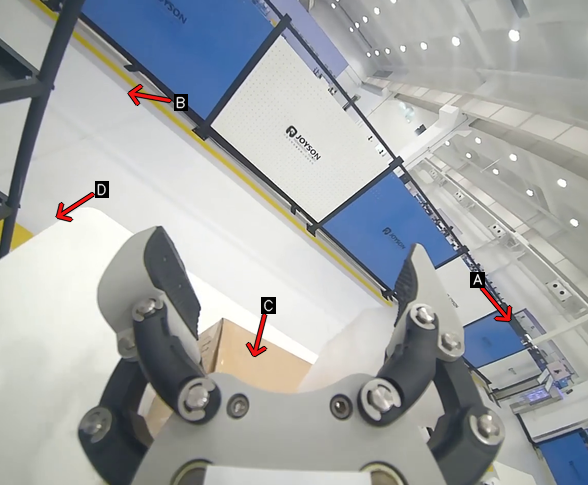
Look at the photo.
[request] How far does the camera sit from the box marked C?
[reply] Around 0.35 meters.
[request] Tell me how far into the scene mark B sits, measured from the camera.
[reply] Close to 1.74 meters.
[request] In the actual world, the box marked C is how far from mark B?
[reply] They're about 2.24 meters apart.
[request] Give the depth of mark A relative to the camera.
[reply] It's roughly 3.41 meters from the lens.
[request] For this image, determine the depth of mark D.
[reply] 0.93 meters from the camera.
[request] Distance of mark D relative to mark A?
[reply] Approximately 4.88 meters.
